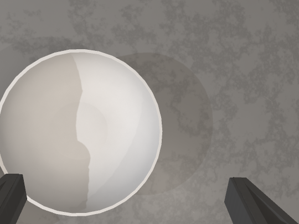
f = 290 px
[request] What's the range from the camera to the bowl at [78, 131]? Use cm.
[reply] 31.8 centimetres
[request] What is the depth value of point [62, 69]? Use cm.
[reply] 29.5 centimetres
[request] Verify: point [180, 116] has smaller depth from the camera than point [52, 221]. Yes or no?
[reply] no
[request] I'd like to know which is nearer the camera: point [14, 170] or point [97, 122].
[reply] point [14, 170]
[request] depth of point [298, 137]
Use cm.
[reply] 43.3 centimetres
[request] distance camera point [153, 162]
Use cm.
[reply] 30.1 centimetres
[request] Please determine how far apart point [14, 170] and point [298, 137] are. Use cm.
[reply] 38.5 centimetres
